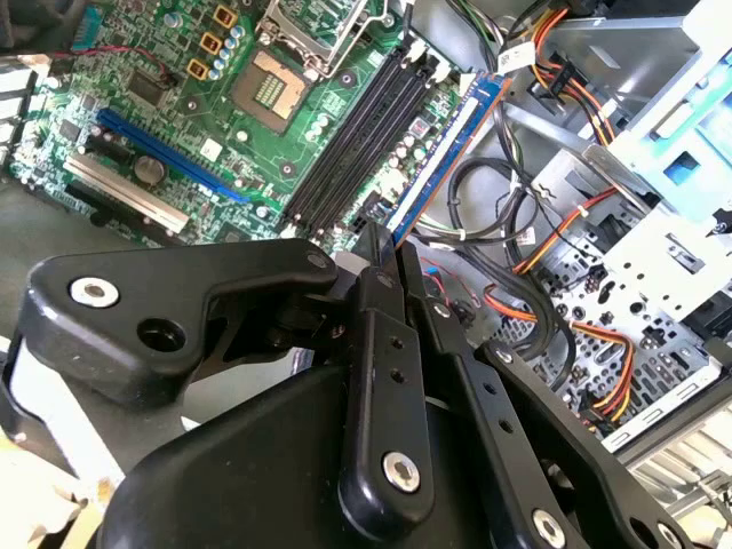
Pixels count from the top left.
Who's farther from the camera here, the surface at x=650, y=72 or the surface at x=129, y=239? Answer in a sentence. That's the surface at x=129, y=239.
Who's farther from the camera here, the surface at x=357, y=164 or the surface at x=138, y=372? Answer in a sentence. That's the surface at x=357, y=164.
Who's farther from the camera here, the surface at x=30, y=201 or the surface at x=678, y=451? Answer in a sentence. That's the surface at x=678, y=451.
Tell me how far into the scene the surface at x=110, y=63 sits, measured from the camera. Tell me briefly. Maybe 29.2 cm.
